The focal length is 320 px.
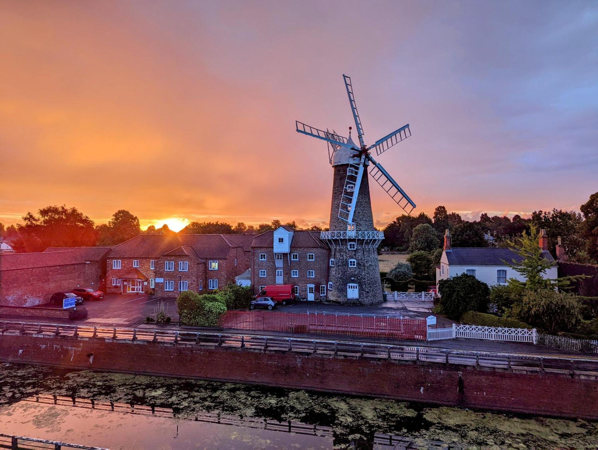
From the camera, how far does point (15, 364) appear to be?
22.1 metres

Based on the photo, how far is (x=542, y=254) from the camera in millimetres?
31203

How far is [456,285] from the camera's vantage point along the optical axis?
26000 mm

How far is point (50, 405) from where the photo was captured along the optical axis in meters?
16.6

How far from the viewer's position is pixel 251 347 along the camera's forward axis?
746 inches

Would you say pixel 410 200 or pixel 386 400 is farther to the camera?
pixel 410 200

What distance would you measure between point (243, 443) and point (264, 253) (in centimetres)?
2271

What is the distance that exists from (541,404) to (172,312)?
26.0 m

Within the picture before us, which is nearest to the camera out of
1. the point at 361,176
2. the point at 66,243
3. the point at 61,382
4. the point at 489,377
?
the point at 489,377

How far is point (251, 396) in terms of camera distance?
17703mm

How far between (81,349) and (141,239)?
2170cm

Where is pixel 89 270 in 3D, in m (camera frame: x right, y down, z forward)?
(-24.27, 5.30, 37.06)

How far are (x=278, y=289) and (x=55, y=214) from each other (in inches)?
2114

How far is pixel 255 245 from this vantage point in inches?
1395

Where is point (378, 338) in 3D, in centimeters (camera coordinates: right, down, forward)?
(540, 763, 2158)

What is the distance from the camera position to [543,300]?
20219mm

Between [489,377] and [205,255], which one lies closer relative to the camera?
[489,377]

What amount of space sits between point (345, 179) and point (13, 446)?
29208 mm

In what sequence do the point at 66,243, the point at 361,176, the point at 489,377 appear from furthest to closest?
the point at 66,243, the point at 361,176, the point at 489,377

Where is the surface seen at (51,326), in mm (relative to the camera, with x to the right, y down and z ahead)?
(-17707, 7245, 22859)

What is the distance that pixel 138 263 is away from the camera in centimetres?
3769

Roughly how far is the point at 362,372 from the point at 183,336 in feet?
39.2

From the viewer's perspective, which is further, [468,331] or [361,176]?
[361,176]
